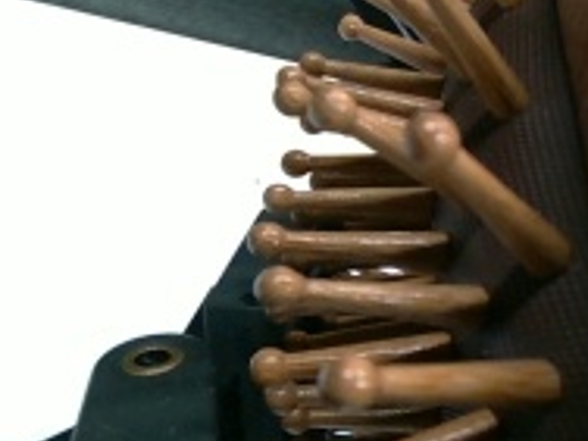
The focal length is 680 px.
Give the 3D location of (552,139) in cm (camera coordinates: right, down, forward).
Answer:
(2.7, -0.9, 6.8)

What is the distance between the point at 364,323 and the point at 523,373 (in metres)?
0.026

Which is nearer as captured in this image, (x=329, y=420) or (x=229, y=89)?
(x=329, y=420)

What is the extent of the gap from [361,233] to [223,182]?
223 mm

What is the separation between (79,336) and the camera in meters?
0.250

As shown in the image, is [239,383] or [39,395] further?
[39,395]

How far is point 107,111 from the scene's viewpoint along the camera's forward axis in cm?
30.9

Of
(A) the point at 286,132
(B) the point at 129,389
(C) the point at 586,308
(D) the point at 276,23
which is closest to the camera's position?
(C) the point at 586,308

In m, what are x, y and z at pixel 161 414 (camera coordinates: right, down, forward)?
(-0.014, 0.021, 0.077)

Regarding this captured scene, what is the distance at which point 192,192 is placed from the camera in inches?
11.77

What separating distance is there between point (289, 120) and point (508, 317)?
0.937ft

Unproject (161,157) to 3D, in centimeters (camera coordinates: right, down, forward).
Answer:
(-5.4, -2.6, 30.4)

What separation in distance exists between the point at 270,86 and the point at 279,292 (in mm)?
288

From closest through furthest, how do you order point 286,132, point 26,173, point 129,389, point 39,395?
point 129,389 < point 39,395 < point 26,173 < point 286,132

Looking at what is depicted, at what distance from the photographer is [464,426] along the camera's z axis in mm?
71

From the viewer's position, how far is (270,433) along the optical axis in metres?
0.093

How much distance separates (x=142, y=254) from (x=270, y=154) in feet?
0.278

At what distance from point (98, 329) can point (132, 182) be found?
6.6cm

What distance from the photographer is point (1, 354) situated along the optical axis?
0.238 meters

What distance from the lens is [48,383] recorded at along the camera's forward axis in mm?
238

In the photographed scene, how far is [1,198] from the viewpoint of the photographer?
0.267m

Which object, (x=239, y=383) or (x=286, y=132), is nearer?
(x=239, y=383)

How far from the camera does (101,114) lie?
0.307 meters
